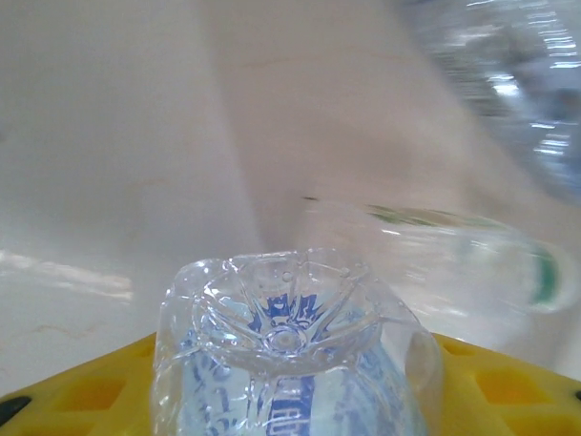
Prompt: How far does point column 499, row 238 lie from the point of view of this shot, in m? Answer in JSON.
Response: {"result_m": 0.238}

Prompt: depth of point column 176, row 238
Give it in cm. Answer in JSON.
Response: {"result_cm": 14.3}

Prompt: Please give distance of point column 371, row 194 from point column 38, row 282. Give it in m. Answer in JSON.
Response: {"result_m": 0.139}

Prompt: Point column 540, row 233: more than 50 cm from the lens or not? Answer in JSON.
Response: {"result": false}

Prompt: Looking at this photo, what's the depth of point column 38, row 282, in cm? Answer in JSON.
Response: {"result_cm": 12.7}

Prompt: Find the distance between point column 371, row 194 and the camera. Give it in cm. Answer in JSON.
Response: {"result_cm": 17.9}

